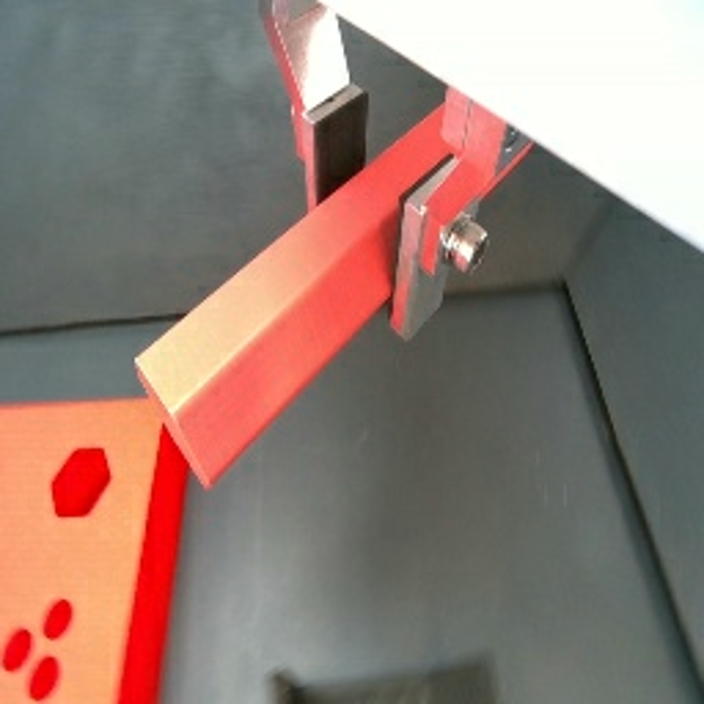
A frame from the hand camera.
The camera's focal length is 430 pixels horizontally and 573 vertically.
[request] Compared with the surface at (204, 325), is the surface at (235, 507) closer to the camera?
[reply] no
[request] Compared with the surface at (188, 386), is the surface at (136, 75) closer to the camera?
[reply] no
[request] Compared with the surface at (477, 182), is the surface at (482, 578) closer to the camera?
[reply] no
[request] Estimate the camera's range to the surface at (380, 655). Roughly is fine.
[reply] 0.25 meters
